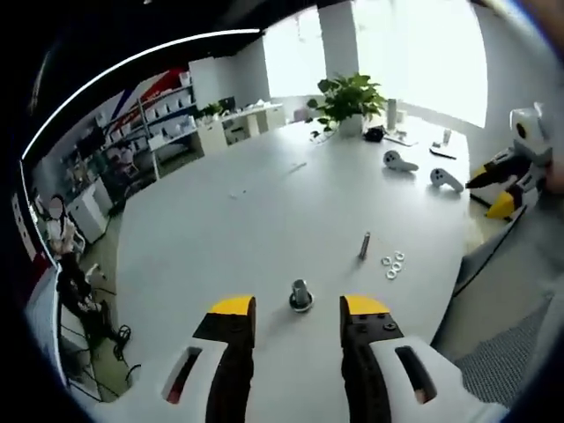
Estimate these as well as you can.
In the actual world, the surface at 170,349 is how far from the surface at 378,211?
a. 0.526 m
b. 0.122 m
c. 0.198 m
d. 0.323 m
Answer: a.
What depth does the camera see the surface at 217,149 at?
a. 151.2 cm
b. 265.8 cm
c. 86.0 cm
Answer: b.
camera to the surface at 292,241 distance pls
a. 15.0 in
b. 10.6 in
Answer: a.
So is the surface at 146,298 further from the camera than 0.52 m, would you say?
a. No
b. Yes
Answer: a.
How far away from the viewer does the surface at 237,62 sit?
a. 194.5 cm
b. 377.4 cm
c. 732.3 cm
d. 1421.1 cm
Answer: b.
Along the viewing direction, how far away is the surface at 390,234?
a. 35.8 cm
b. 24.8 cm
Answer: a.
